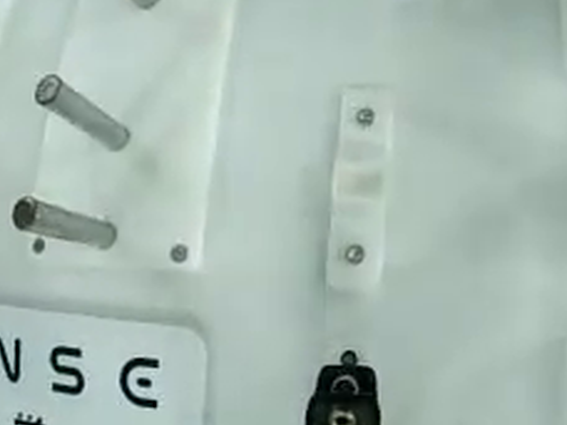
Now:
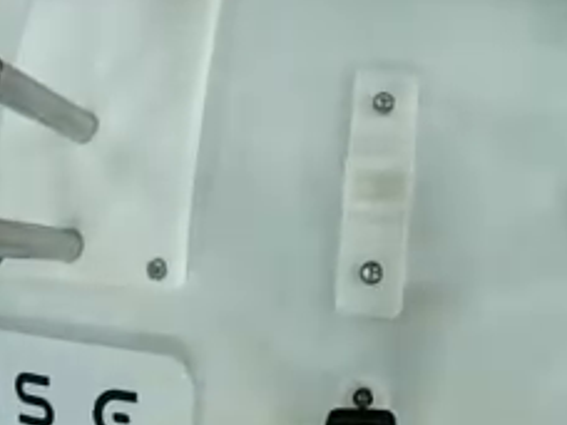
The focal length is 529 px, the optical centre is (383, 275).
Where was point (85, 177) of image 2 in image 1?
[118, 179]
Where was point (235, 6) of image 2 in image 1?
[243, 38]
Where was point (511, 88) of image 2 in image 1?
[472, 102]
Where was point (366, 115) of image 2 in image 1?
[351, 127]
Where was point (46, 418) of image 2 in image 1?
[77, 386]
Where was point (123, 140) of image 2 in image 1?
[150, 148]
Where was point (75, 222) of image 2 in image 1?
[109, 216]
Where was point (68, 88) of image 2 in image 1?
[104, 103]
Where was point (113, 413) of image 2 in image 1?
[137, 379]
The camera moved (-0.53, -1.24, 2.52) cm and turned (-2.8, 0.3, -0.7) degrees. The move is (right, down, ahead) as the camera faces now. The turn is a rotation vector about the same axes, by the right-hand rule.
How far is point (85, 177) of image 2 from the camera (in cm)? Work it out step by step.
Match in image 1: (118, 179)
Lens distortion: too large to triangulate
Estimated depth ≈ 11.4 cm
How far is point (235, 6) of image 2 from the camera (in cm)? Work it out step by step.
Match in image 1: (243, 38)
Lens distortion: too large to triangulate
Estimated depth ≈ 12.2 cm
